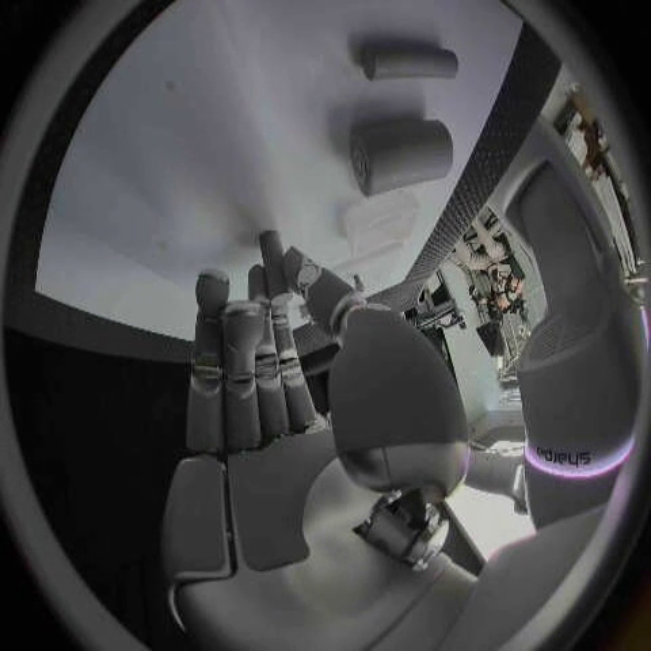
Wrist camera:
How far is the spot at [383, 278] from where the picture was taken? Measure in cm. 30.5 cm.
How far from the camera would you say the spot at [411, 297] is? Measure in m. 0.539 m.
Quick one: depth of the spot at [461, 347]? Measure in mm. 2017 mm.
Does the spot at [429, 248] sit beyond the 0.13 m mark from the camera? Yes.
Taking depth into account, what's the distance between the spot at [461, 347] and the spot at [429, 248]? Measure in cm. 246.7 cm.
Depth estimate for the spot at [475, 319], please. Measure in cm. 195.1 cm.
